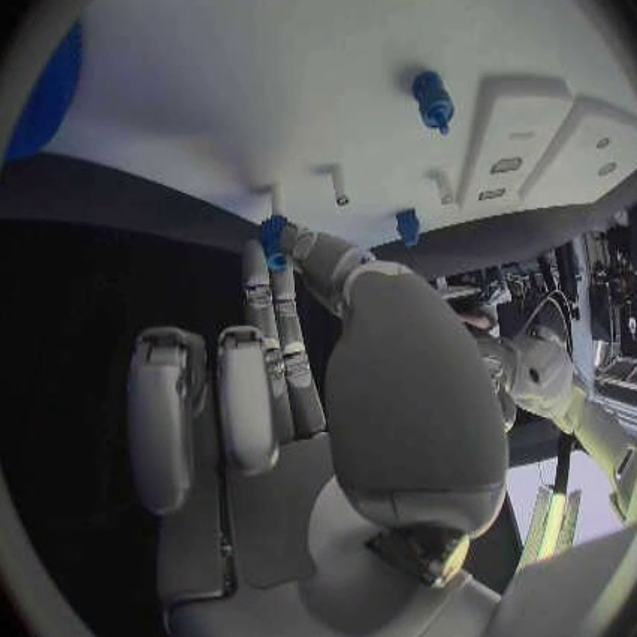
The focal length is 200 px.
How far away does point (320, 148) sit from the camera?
0.302 ft

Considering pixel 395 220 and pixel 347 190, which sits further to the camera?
pixel 395 220

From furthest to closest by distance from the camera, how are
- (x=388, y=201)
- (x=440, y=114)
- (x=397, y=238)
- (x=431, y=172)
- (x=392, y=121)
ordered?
(x=397, y=238) > (x=388, y=201) > (x=431, y=172) > (x=392, y=121) > (x=440, y=114)

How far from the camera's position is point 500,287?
1004mm

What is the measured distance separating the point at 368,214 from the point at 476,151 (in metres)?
0.100

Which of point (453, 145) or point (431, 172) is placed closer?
point (453, 145)

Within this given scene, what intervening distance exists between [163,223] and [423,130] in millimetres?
174

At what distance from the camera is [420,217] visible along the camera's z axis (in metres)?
0.177

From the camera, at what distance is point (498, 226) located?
19.6 cm

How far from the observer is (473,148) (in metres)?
0.082

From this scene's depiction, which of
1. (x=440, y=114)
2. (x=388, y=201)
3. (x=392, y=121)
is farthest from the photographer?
(x=388, y=201)

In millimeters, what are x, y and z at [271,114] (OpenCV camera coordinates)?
(-21, -70, 68)

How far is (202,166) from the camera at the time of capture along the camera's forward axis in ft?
0.277

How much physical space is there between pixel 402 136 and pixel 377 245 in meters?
0.162

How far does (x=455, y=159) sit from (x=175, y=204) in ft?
0.600

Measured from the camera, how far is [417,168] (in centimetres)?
11.0

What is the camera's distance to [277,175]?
0.106 meters

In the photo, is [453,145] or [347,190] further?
[347,190]

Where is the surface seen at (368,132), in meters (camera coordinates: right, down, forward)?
(0.025, -0.076, 0.083)

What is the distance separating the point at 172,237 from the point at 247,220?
66 millimetres

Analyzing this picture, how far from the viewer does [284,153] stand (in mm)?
91

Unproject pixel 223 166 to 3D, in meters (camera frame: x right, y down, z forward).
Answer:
(-0.051, -0.065, 0.089)

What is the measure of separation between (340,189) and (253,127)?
0.184ft
